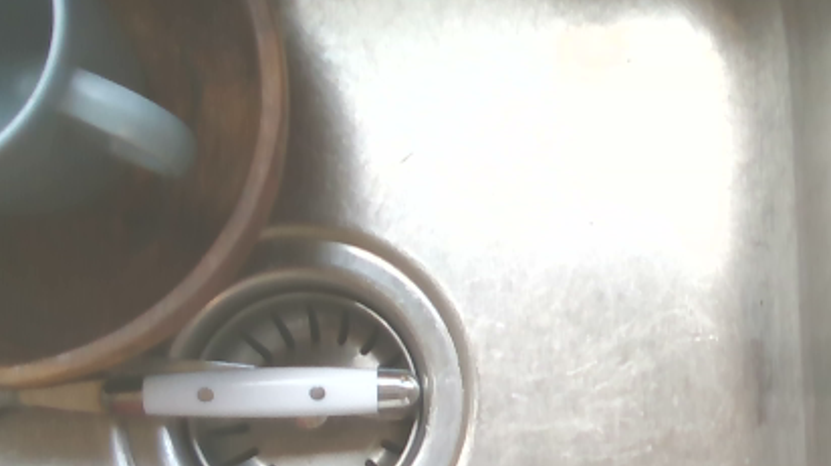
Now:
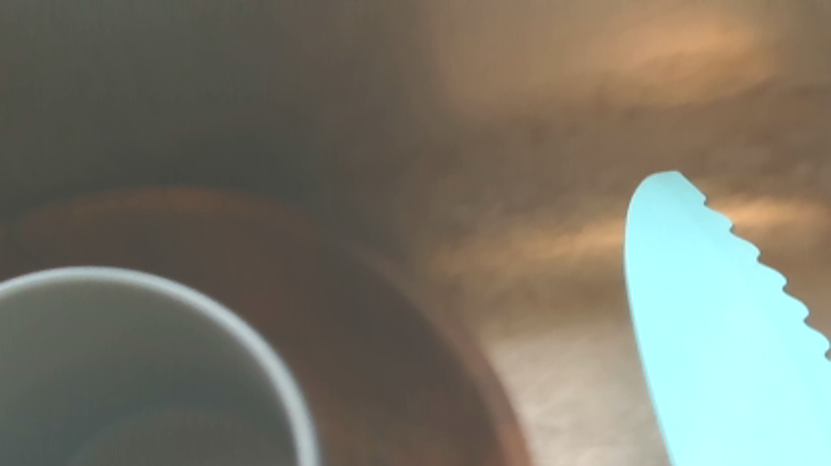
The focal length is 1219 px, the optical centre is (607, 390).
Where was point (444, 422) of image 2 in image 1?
[229, 32]
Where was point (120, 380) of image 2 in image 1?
out of view
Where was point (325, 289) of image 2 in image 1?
out of view
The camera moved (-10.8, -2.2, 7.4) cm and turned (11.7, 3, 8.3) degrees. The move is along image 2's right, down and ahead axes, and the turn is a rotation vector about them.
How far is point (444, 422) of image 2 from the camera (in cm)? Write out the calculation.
Match in image 1: (229, 32)
Lens distortion: small
Corrected for the turn = (229, 32) rotated by (-11.7, -3, -8.3) degrees = (142, 347)
Parallax in x = 142 - 444 = -302 px
Pixels from centre = 142 - 607 = -465 px
Depth = (focal length * move right - pixels from centre * move ahead) / parallax = (1219 * (-10.8) - (-465) * 7.4) / (-302) = (-13165.2 - (-3441)) / (-302) = -9724.2 / (-302) = 32.2 cm
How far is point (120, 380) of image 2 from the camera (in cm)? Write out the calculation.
Match in image 1: out of view, so can't triangulate
Depth ~ 30.3 cm
